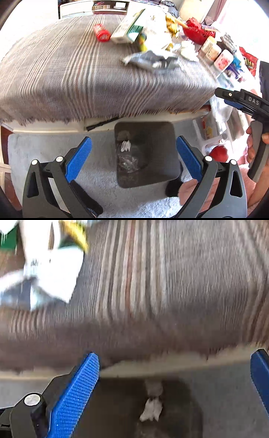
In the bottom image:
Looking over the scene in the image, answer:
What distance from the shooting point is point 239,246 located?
15.2 cm

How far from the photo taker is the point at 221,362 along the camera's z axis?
0.456 m

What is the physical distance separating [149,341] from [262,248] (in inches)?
5.55

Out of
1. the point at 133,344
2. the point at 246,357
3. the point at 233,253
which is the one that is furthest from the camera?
the point at 246,357

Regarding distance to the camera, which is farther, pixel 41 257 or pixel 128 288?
pixel 41 257

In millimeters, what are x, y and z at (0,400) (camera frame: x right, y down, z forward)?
(-533, 295, 763)

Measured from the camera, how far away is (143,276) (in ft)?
0.590

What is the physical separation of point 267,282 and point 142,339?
13.2 centimetres

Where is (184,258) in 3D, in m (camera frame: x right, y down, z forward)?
(0.039, -0.054, 0.169)

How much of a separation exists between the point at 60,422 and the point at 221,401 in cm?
46.3

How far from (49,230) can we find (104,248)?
0.060 meters

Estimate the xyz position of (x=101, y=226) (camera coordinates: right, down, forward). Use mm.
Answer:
(-38, -108, 228)

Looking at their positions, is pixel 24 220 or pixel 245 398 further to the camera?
pixel 245 398

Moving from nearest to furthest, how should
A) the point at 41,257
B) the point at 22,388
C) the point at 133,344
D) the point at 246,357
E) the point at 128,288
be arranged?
the point at 128,288, the point at 41,257, the point at 133,344, the point at 246,357, the point at 22,388

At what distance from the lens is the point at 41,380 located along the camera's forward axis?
69.2cm

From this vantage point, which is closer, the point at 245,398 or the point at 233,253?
the point at 233,253

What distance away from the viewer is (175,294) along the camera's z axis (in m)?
0.163

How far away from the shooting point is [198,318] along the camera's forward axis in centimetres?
17.7

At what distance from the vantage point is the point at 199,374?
1.651 feet

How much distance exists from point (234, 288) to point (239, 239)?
0.043m

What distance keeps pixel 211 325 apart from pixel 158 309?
5.4 centimetres

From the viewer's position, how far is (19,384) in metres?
0.738

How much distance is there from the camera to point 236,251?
5.95 inches
